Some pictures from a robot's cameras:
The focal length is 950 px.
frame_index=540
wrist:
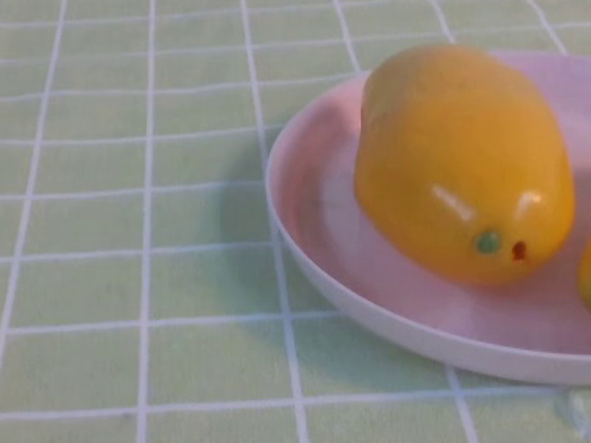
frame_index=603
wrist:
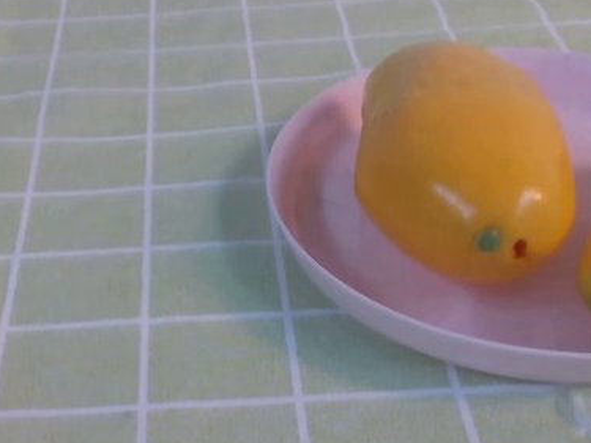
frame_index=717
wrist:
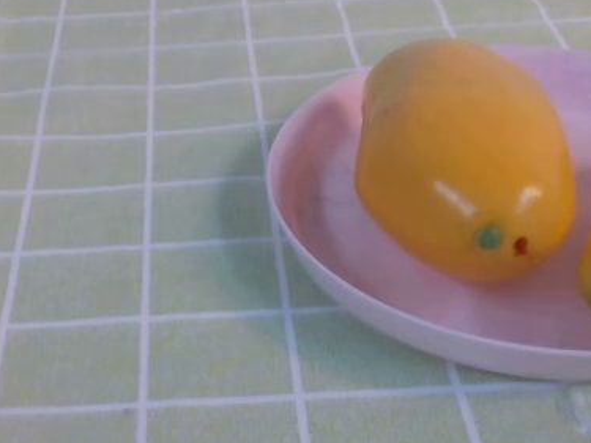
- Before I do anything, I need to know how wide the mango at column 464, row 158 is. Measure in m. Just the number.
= 0.065
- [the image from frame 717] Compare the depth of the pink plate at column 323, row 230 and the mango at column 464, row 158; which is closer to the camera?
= mango
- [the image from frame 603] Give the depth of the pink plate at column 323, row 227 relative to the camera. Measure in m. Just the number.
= 0.355
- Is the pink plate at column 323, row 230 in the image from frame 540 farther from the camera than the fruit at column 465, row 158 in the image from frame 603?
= yes
